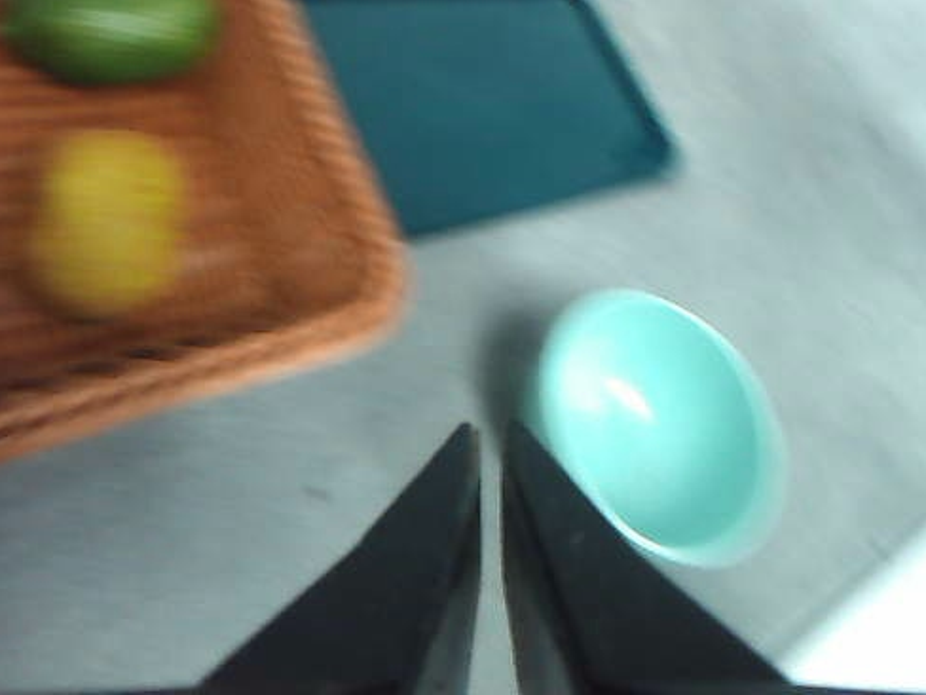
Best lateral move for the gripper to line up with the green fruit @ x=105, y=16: left.
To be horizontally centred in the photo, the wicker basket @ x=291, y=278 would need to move right.
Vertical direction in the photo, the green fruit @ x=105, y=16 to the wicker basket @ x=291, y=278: down.
